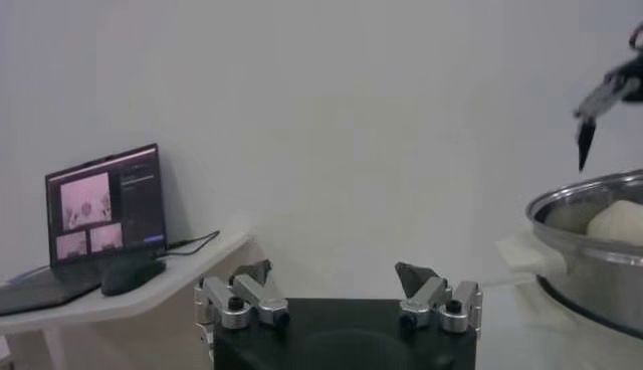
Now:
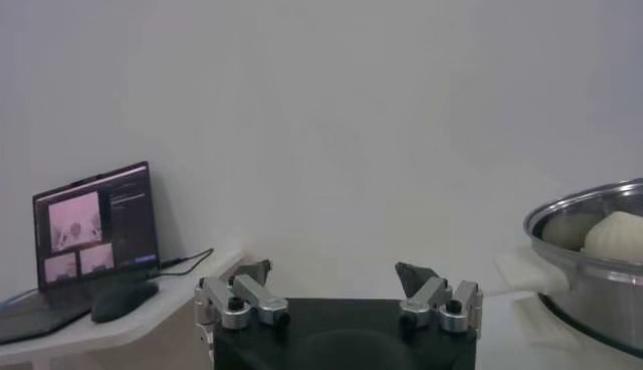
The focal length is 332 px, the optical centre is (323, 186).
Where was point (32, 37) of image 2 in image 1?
[46, 18]
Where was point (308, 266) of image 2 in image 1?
[312, 251]
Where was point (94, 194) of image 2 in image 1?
[105, 175]
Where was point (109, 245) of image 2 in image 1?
[118, 225]
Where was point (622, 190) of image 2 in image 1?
[626, 180]
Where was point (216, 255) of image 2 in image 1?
[221, 238]
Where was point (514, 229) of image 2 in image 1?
[518, 220]
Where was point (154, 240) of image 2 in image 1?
[162, 221]
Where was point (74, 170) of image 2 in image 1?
[85, 151]
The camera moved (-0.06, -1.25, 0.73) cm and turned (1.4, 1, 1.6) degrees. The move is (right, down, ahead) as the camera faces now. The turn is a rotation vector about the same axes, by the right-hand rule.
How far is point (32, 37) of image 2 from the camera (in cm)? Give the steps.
Same point in image 1: (46, 18)
Lens distortion: small
With the camera's turn undone = (46, 18) rotated by (-1.4, -1, -1.6) degrees = (35, 34)
Parallax in x = 35 − 32 = 3 px, too small to triangulate
Depth by eye ≈ 81.8 cm
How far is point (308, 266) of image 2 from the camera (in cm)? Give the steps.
Same point in image 1: (312, 251)
Lens distortion: small
With the camera's turn undone = (312, 251) rotated by (-1.4, -1, -1.6) degrees = (308, 260)
Parallax in y = 260 − 266 = -6 px, too small to triangulate
Depth by eye ≈ 72.7 cm
